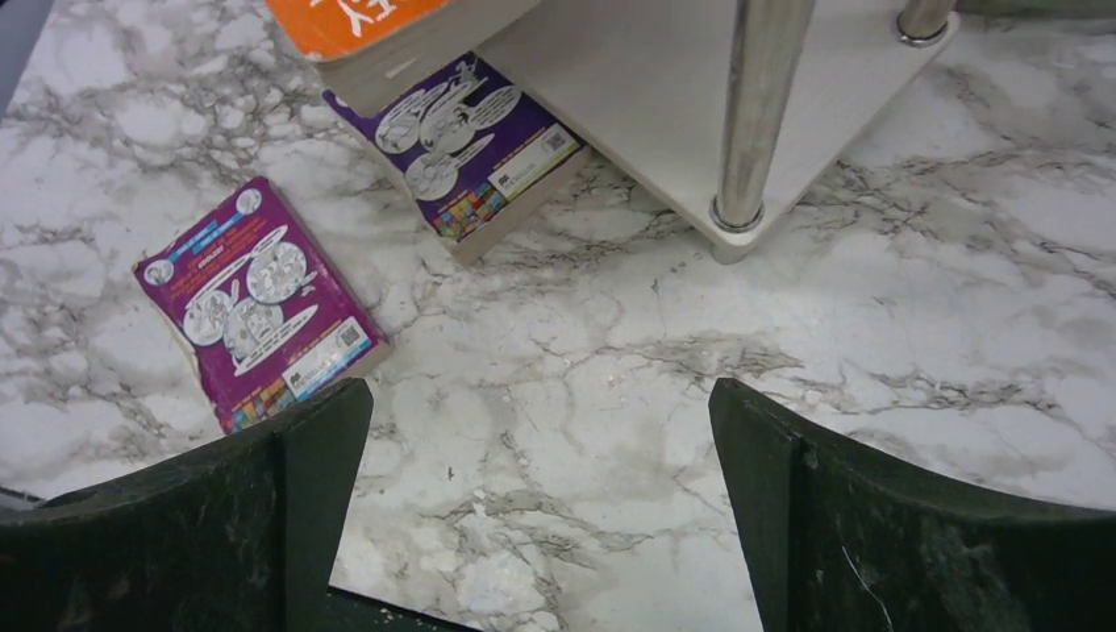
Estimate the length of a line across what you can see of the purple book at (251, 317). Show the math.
True size ≈ 12.4 cm
Edge pixels: (196, 358), (327, 262)
Size in the image = √((327 - 196)² + (358 - 262)²) = 162 px
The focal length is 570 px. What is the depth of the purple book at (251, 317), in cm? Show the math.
Depth = focal length × true size / size in the image = 570 × 12.4 / 162 = 43.6 cm
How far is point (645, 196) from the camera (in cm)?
42.2
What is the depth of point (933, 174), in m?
0.38
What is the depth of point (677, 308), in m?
0.40
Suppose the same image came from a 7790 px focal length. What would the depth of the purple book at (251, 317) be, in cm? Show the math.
Depth = focal length × true size / size in the image = 7790 × 12.4 / 162 = 596.3 cm
